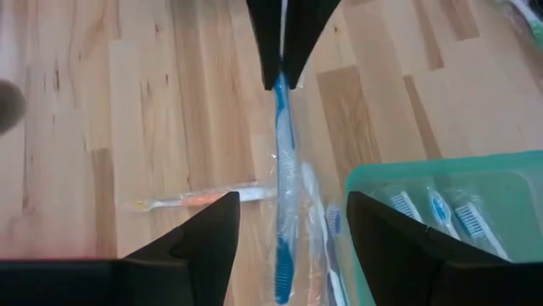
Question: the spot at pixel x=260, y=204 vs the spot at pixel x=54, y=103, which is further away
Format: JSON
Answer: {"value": "spot at pixel x=54, y=103"}

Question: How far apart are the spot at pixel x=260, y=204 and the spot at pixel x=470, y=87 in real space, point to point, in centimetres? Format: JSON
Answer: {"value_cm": 25.1}

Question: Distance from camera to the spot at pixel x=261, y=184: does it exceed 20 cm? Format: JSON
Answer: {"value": true}

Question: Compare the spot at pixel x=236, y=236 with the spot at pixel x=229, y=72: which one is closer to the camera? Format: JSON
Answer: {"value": "spot at pixel x=236, y=236"}

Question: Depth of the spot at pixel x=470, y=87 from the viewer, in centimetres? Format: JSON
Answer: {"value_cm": 28.2}

